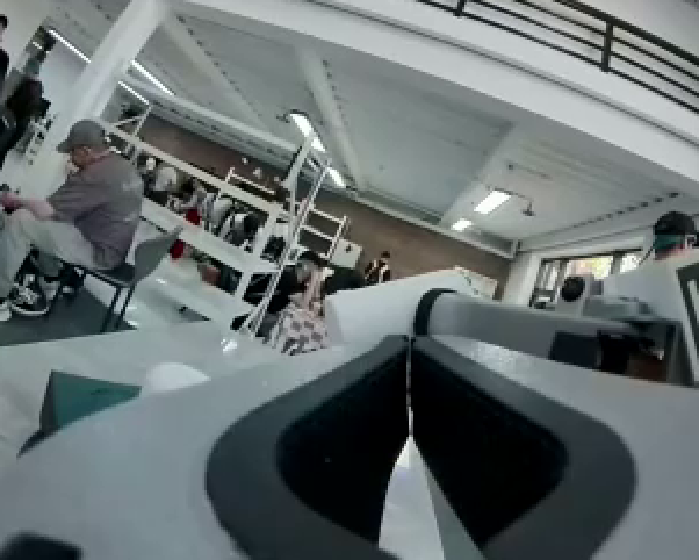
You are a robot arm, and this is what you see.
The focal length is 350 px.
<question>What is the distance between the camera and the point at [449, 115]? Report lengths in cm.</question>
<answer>The depth is 303.3 cm.</answer>
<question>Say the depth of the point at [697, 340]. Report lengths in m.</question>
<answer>About 0.133 m.</answer>
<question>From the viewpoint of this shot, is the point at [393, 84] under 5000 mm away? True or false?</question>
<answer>true</answer>
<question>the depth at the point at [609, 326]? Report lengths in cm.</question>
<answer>15.6 cm from the camera.</answer>
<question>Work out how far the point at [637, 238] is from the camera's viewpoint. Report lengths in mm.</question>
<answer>It's about 3210 mm away.</answer>
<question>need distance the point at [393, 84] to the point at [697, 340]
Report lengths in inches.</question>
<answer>Roughly 130.9 in in a straight line.</answer>
